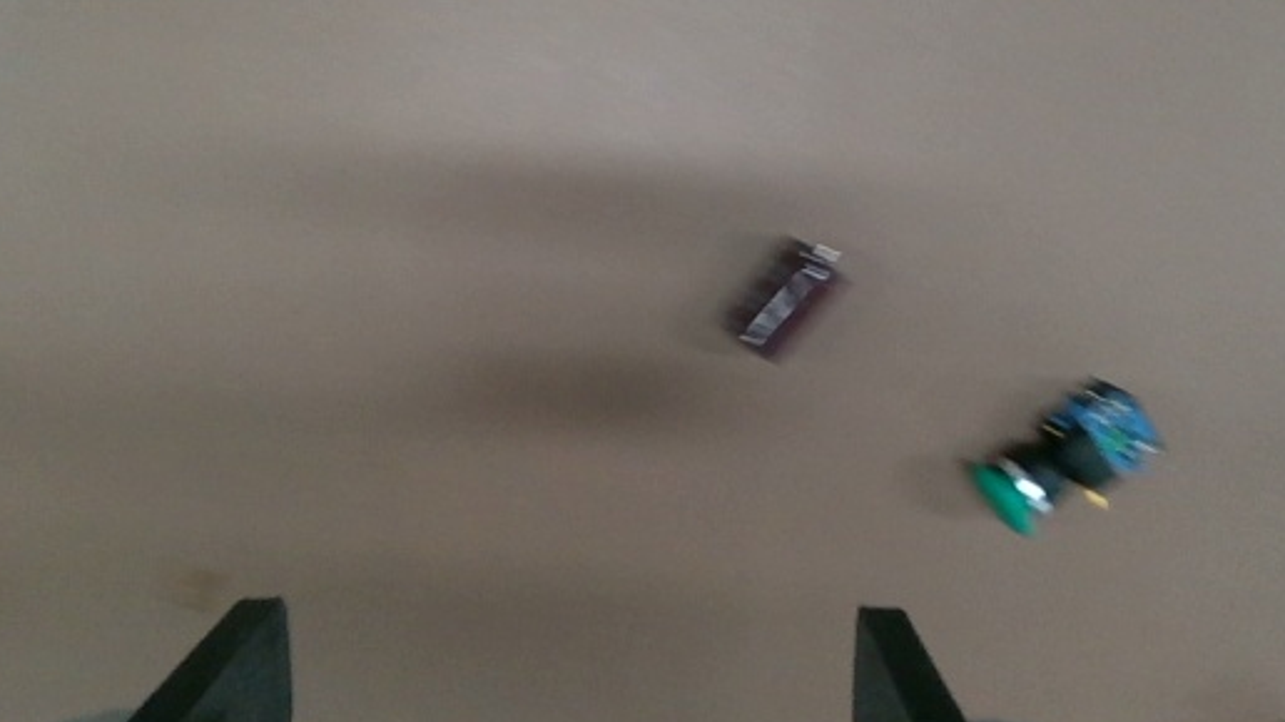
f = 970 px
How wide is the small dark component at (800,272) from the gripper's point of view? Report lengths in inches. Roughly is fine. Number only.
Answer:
1
